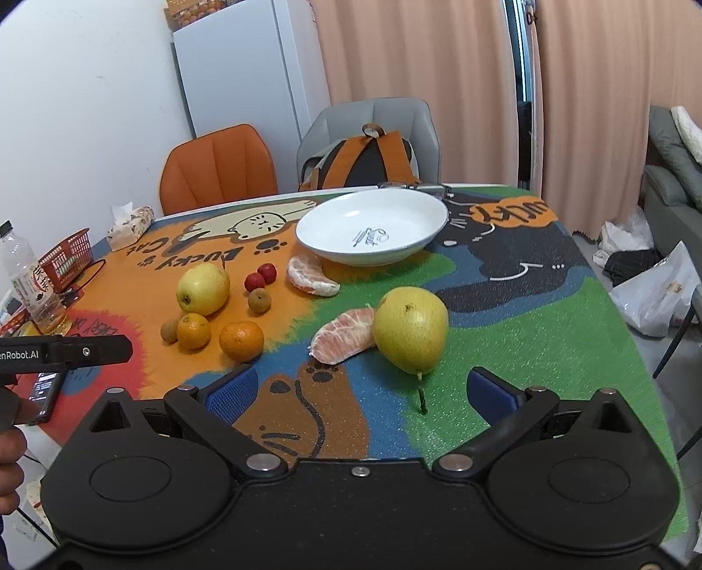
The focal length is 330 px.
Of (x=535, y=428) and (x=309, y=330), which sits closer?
(x=535, y=428)

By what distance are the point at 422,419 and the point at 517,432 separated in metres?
0.176

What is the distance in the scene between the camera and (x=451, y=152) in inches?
61.13

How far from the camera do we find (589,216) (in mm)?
1577

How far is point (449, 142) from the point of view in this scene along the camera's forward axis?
1522mm

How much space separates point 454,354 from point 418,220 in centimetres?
24.0

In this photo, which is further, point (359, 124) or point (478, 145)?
point (478, 145)

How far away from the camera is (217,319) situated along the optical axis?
0.364m

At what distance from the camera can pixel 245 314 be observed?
0.364 meters

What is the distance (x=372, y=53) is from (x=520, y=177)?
41.31 inches

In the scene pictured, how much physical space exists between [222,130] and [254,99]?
0.602 ft

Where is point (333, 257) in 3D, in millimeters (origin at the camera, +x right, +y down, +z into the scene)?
(-31, -37, 379)

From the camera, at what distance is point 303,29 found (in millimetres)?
1058

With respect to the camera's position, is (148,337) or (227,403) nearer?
(227,403)

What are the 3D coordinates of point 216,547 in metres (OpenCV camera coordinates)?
(-0.021, 0.038, 0.033)

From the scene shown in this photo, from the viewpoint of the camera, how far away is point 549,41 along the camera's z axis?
104.4cm

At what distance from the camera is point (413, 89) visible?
4.583ft

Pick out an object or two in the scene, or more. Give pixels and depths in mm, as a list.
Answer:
- pear (412, 329): 236 mm
